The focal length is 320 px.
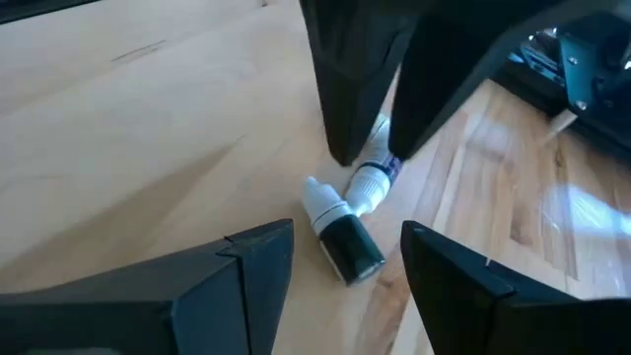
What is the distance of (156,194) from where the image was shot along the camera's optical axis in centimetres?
12.5

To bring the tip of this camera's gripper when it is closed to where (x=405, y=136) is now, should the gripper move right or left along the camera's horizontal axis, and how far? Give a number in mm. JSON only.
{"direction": "right", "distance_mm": 22}

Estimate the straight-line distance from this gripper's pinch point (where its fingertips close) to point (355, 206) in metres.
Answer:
0.029

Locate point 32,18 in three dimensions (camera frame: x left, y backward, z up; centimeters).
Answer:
(14.5, -15.8, 8.0)

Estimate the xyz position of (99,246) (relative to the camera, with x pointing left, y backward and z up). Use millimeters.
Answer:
(76, -108, -23)

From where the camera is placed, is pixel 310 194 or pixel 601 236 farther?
pixel 601 236

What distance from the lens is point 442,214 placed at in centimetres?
17.1

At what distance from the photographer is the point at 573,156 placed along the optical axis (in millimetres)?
259

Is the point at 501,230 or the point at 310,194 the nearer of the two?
the point at 310,194

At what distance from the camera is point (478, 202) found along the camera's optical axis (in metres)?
0.186

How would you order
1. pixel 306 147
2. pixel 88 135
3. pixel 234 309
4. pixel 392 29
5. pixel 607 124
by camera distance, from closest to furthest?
pixel 234 309 < pixel 392 29 < pixel 88 135 < pixel 306 147 < pixel 607 124

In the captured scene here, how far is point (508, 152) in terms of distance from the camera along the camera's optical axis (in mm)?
231

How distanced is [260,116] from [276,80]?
0.035m

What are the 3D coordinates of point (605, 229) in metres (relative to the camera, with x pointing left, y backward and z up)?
(-0.191, -0.213, -0.035)

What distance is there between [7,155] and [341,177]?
0.134 m

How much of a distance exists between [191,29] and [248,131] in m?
0.088

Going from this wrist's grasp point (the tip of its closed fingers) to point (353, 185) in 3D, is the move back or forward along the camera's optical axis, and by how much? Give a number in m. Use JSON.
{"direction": "forward", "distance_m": 0.037}

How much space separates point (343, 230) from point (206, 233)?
0.053 m

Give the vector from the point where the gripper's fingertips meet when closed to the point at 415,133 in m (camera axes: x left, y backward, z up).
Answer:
(-0.024, -0.010, 0.035)

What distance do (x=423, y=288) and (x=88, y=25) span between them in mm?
206

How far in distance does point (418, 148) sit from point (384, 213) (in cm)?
4.6

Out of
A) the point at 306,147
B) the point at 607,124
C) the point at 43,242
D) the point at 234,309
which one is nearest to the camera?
the point at 234,309

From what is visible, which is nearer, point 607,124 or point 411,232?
point 411,232

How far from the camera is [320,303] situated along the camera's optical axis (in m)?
0.121

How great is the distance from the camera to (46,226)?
106mm

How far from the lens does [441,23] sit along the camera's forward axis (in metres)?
0.108

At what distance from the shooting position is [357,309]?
0.408 feet
